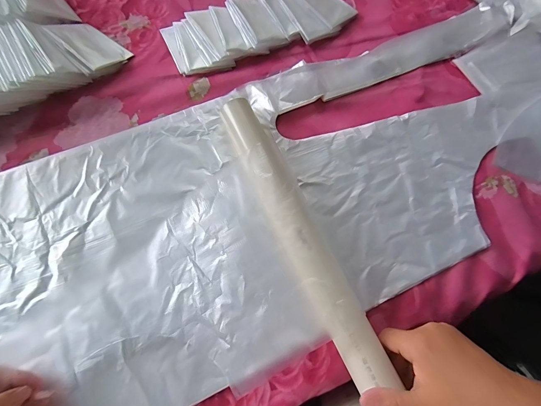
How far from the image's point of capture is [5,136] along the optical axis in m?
0.36

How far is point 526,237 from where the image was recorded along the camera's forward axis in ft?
1.13

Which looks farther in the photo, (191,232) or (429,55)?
(429,55)

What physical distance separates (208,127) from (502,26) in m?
0.44

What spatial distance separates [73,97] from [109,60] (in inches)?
2.52

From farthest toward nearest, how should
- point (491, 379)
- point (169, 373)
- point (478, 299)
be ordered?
point (478, 299) → point (169, 373) → point (491, 379)

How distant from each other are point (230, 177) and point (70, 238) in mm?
181

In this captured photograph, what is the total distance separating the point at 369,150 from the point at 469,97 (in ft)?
0.55

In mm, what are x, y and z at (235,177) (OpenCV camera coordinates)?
(-37, -28, 330)

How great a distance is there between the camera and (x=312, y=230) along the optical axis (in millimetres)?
308

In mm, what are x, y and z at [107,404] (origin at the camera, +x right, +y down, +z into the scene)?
(-150, 186, 291)

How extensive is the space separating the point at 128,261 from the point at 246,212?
13.6 centimetres

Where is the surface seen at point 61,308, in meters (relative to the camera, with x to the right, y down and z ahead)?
(-0.207, 0.104, 0.311)

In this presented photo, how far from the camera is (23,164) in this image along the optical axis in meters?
0.35

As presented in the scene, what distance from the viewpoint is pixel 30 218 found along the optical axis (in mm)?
335

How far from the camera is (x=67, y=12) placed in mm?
407

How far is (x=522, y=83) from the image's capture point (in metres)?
0.41

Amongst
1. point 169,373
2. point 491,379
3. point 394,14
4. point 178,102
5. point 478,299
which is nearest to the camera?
point 491,379

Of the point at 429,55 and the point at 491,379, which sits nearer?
the point at 491,379

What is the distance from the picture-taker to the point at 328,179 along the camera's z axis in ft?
1.19

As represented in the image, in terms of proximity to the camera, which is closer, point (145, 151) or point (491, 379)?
point (491, 379)

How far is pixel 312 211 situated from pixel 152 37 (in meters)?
0.32

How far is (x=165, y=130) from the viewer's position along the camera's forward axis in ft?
1.22
